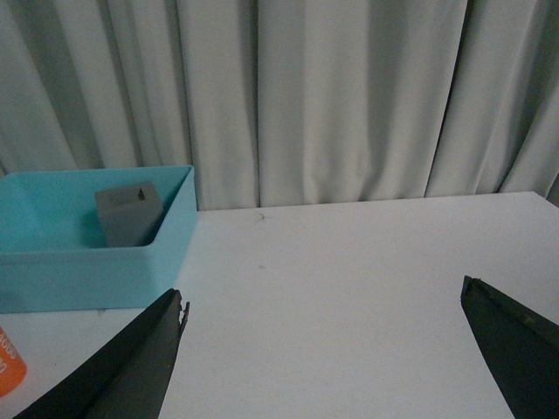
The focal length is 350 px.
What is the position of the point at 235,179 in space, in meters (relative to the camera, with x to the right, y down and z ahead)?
(-0.081, -0.062, 0.630)

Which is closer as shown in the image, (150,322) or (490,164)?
(150,322)

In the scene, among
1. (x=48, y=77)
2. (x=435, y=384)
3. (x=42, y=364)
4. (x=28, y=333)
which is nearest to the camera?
(x=435, y=384)

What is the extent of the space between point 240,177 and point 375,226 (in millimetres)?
253

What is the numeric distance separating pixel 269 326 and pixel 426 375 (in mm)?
181

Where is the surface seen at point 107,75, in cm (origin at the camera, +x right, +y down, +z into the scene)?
(-25.9, -20.9, 52.0)

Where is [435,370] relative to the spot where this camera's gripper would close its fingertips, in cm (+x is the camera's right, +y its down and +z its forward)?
(15.7, 14.4, 26.6)

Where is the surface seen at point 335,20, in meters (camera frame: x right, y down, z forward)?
(0.079, -0.274, 0.490)

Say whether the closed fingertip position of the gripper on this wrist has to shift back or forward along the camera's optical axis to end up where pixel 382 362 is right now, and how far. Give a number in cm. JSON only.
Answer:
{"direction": "forward", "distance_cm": 27.7}

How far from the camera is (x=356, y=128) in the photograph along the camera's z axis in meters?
0.597

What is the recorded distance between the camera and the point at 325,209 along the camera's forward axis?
65.6cm

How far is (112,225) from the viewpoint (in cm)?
49.9

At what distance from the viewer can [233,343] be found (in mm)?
404

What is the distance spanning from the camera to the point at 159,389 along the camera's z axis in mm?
85

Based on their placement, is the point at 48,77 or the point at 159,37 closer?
the point at 159,37

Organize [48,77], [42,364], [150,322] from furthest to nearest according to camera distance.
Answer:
[48,77] → [42,364] → [150,322]

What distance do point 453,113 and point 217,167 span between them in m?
0.410

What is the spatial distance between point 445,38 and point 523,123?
0.245m

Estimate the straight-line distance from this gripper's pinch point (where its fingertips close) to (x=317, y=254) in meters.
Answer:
0.446

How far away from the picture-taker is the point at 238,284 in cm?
49.0

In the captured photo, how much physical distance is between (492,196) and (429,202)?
13.1cm

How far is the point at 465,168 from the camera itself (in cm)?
64.1

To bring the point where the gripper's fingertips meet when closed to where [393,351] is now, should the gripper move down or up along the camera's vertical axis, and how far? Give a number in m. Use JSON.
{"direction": "down", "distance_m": 0.132}

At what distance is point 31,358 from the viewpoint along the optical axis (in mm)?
393

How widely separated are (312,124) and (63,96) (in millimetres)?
400

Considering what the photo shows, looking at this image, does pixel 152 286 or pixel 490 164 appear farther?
pixel 490 164

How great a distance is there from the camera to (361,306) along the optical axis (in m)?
0.448
